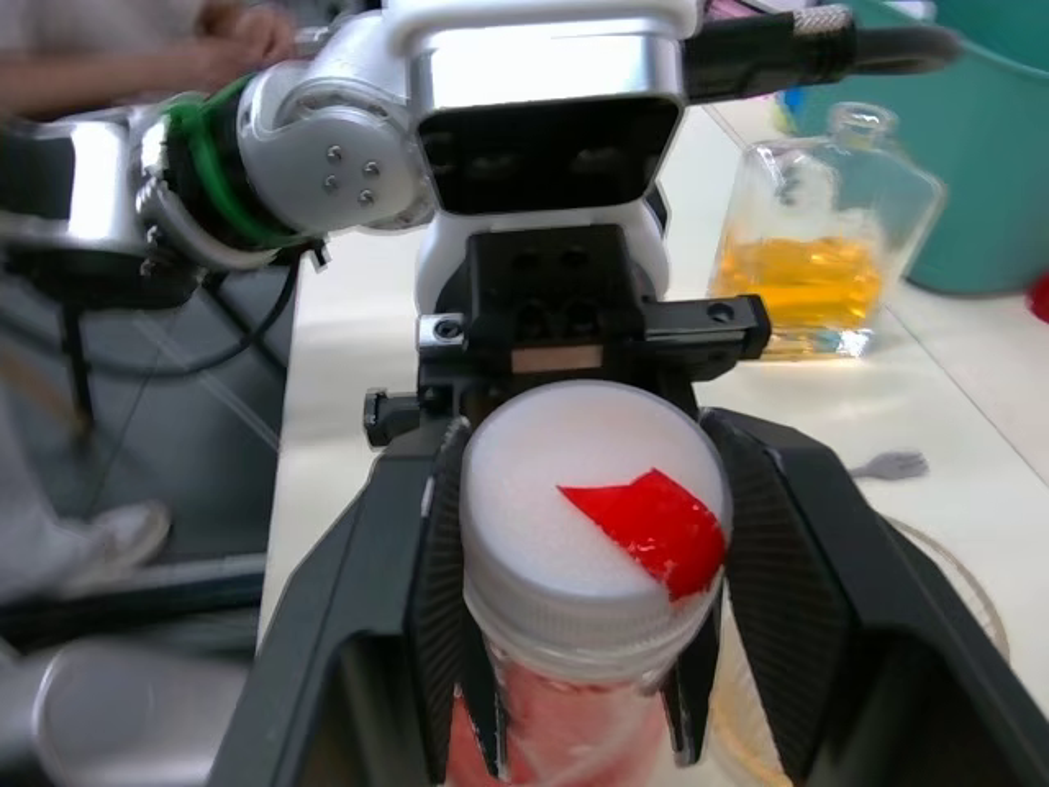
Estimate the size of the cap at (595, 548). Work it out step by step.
Physical size ≈ 4.4 cm
Endpoints: (595, 382), (595, 679)
Size in pixels = 679 − 382 = 297 px
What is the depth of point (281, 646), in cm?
5.8
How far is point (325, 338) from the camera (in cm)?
39.7
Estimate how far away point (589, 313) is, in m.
0.131
